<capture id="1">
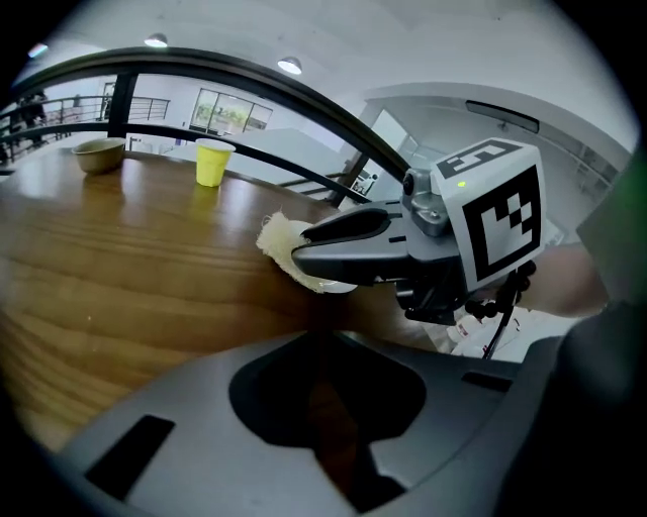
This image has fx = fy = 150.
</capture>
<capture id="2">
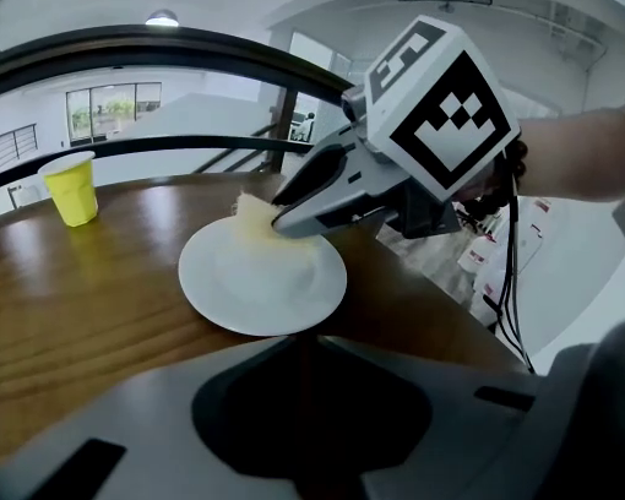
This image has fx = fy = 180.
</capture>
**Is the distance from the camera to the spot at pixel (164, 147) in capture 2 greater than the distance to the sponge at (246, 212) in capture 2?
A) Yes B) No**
A) Yes

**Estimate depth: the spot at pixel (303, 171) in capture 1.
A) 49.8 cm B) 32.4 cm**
A) 49.8 cm

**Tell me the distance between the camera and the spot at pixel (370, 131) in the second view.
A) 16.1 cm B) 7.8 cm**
B) 7.8 cm

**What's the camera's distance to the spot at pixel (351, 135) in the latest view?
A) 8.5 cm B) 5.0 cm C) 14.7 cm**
C) 14.7 cm

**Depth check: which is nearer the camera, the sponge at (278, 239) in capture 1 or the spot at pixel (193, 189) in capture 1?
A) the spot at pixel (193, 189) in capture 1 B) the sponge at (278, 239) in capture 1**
B) the sponge at (278, 239) in capture 1

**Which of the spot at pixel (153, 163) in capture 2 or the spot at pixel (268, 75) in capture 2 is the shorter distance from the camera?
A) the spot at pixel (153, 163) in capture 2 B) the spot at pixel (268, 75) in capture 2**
B) the spot at pixel (268, 75) in capture 2

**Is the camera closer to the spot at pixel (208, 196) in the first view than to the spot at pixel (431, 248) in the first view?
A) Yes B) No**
B) No

